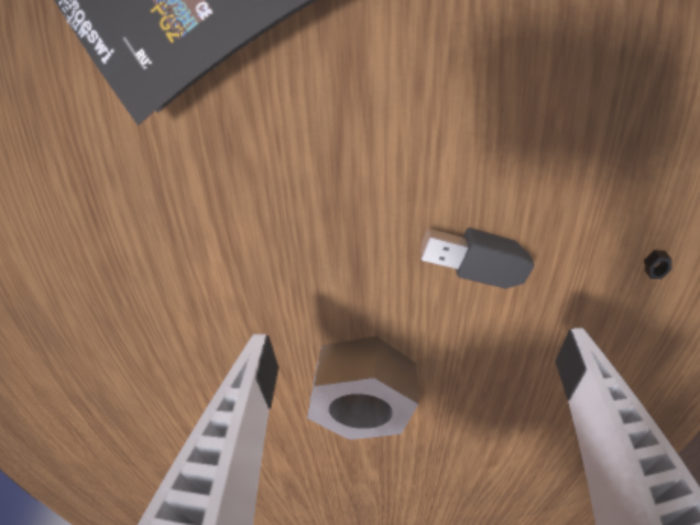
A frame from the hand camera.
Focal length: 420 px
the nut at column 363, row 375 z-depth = 140 mm.
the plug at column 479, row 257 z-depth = 116 mm.
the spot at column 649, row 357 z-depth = 152 mm.
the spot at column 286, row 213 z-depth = 127 mm.
